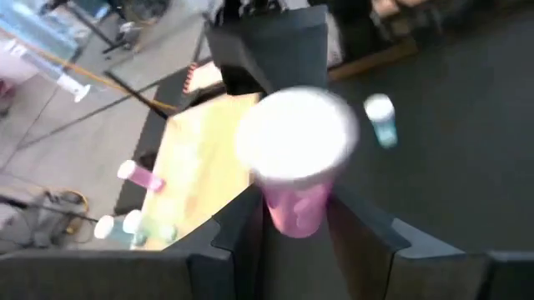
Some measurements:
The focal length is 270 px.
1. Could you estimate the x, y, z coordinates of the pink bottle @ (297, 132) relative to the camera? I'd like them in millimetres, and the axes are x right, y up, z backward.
(8, 5, -72)
